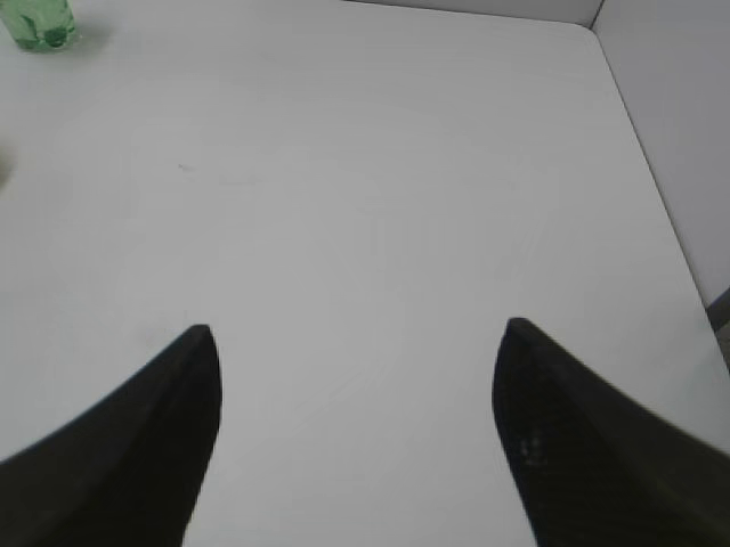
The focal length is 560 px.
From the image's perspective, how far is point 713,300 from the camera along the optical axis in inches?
16.18

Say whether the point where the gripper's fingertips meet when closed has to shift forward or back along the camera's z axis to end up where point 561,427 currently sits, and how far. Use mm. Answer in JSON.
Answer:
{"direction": "back", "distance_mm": 29}

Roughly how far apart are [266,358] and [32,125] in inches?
11.58

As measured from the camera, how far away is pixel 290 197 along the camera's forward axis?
1.463ft

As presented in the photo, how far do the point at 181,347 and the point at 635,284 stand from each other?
39.6 centimetres

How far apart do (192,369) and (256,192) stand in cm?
35.9

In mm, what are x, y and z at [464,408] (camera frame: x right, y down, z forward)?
(62, 99, 356)

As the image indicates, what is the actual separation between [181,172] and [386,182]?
0.543ft

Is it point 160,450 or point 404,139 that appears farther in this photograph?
point 404,139

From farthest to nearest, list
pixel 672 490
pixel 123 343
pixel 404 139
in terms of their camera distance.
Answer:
pixel 404 139
pixel 123 343
pixel 672 490

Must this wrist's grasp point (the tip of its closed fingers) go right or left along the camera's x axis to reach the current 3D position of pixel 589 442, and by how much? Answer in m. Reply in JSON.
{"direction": "right", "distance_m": 0.034}

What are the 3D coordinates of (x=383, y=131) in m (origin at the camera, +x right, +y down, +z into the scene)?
(0.014, -0.108, 0.497)

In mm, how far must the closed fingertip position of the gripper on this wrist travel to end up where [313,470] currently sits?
233

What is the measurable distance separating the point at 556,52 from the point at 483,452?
1.402 ft

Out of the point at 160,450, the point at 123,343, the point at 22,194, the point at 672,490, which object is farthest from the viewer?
the point at 22,194

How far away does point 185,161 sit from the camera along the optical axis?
460mm

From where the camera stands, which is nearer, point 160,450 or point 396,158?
point 160,450

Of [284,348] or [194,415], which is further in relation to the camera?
[284,348]

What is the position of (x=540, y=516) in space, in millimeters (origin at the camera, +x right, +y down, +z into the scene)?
(31, 47, 101)

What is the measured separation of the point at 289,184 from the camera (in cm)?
45.5

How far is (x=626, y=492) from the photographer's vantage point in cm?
7.2

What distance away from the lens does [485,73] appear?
555 mm

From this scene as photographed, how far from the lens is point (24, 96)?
0.488 metres

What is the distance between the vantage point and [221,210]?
43.4 centimetres

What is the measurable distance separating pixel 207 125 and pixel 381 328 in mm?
242

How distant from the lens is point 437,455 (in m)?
0.338

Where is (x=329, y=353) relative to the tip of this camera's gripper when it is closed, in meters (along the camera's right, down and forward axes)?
(-0.024, 0.042, 0.250)
